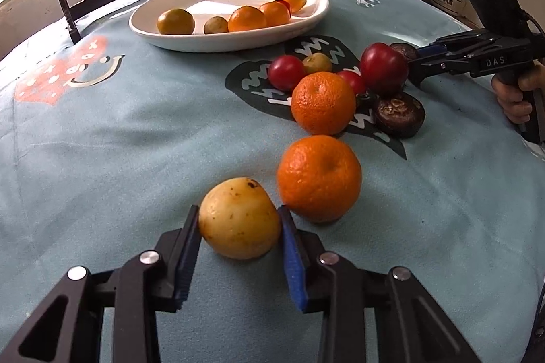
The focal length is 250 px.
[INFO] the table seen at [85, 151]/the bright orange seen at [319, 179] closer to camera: bright orange
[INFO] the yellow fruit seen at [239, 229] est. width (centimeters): 3.5
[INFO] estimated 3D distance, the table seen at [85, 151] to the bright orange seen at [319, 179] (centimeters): 16.9
